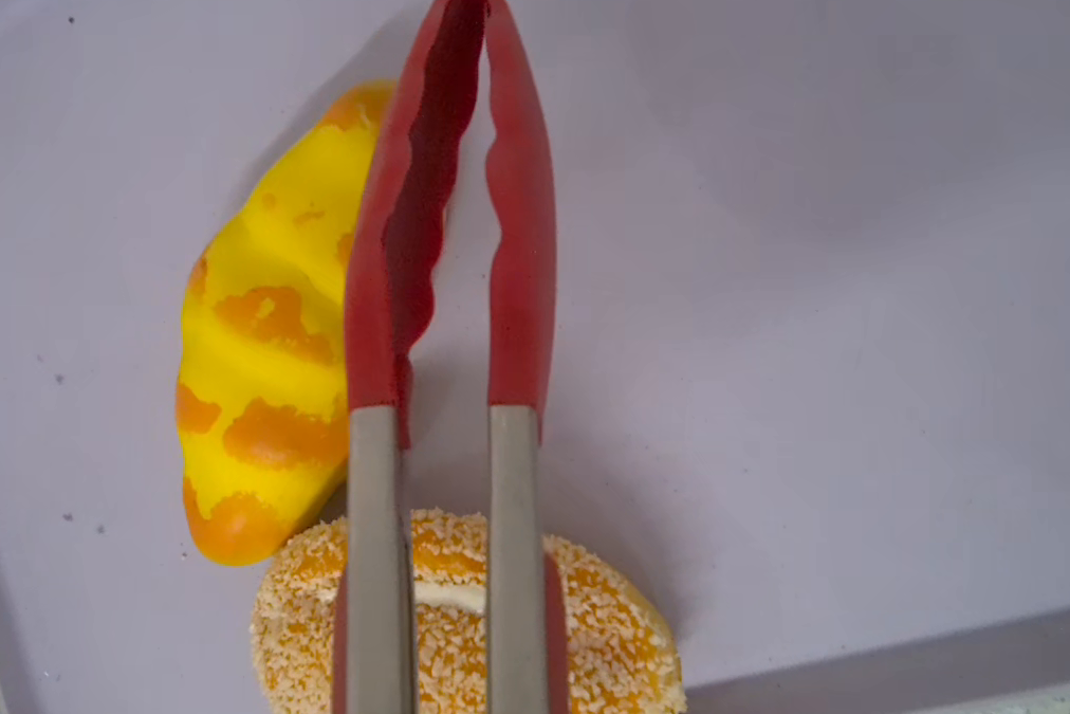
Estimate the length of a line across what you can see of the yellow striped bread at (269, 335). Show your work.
Actual span ≈ 10.4 cm
Opposite edges: (242, 565), (293, 147)
Span in pixels = √((293 - 242)² + (565 - 147)²) = 421 px
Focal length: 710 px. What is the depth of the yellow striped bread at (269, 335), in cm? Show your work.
Depth = focal length × actual span / span in pixels = 710 × 10.4 / 421 = 17.5 cm
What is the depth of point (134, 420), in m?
0.237
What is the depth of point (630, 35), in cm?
17.4
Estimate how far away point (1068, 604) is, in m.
0.154
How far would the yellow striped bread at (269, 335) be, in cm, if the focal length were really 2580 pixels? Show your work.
Depth = focal length × actual span / span in pixels = 2580 × 10.4 / 421 = 63.7 cm
